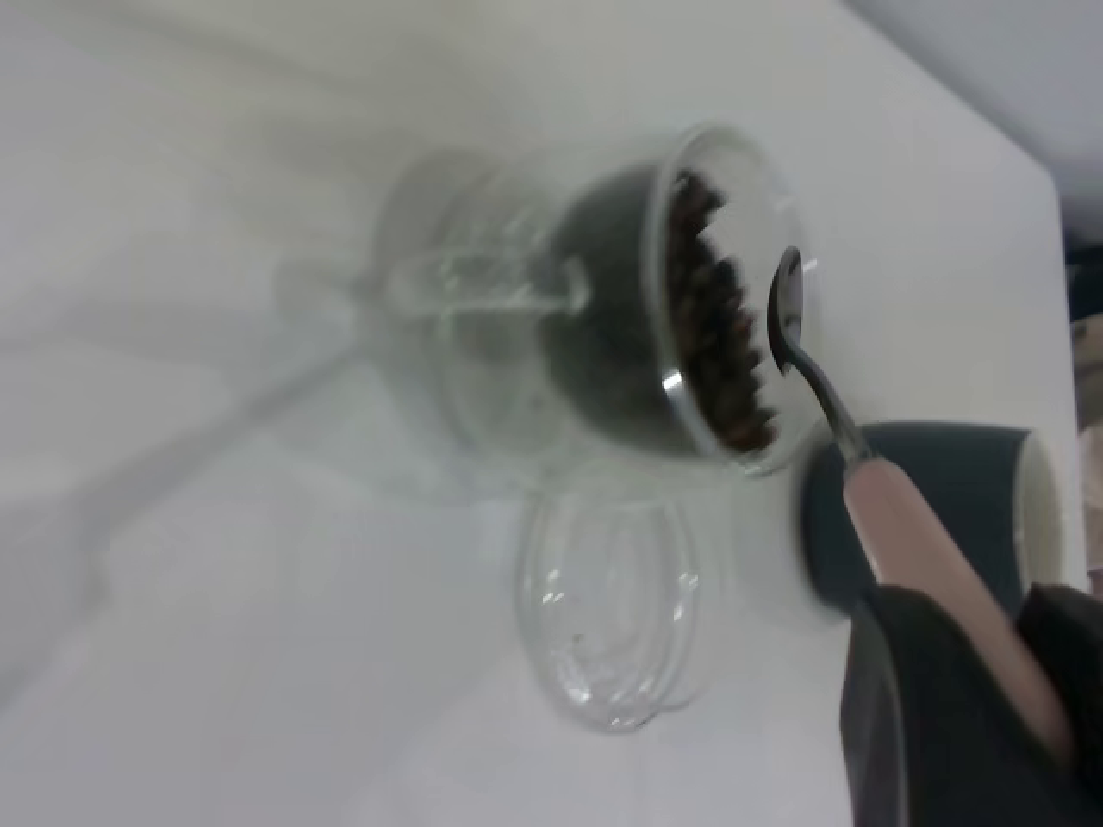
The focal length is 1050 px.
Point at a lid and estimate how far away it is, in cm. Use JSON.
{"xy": [617, 590], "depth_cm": 34.9}
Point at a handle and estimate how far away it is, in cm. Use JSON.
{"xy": [442, 283], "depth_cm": 29.2}
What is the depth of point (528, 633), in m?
0.311
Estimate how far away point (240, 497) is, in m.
0.235
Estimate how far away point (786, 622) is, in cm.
44.7
